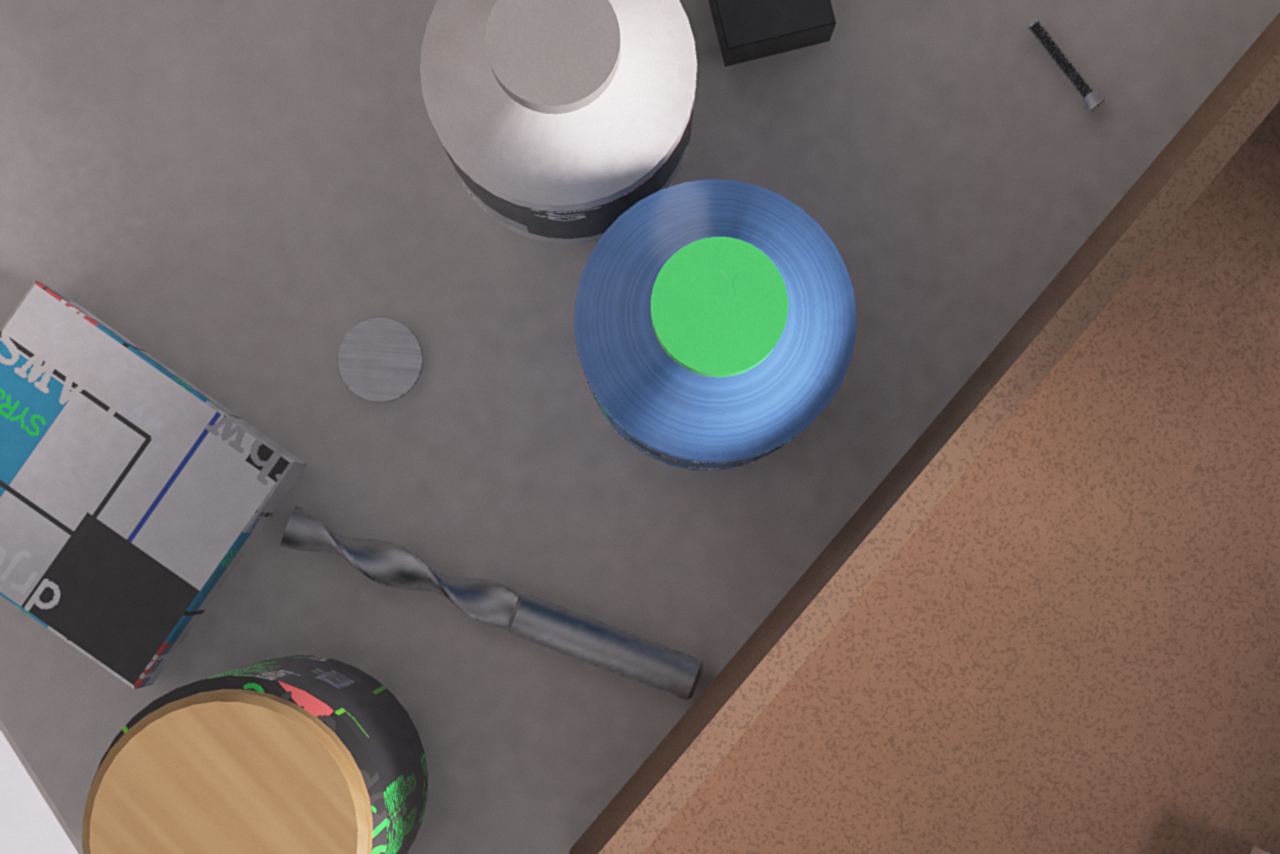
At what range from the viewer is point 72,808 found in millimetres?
798

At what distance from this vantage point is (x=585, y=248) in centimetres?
80.3

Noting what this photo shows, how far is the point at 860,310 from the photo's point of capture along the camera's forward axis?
802 mm

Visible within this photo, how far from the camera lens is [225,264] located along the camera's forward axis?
0.803 metres

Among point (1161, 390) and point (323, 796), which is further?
point (1161, 390)

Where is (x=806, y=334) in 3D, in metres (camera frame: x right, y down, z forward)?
(0.038, -0.021, 0.687)

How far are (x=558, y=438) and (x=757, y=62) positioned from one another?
0.113 m

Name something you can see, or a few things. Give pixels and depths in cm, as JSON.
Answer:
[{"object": "bottle", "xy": [560, 106], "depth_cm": 67.2}, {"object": "bolt", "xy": [1070, 72], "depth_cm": 80.0}]

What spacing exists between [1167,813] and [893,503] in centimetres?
15.9

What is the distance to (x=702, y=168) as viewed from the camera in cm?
80.4

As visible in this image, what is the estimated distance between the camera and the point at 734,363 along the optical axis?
66.0 centimetres

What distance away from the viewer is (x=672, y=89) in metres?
0.704

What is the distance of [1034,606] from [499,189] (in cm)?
19.1

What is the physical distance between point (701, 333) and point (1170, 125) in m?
0.201

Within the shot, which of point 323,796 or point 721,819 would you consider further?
point 721,819

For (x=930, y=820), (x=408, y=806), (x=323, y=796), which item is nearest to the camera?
(x=323, y=796)

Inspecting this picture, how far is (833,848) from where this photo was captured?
2.605ft

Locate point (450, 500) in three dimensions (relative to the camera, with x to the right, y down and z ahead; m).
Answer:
(-0.050, 0.019, 0.801)
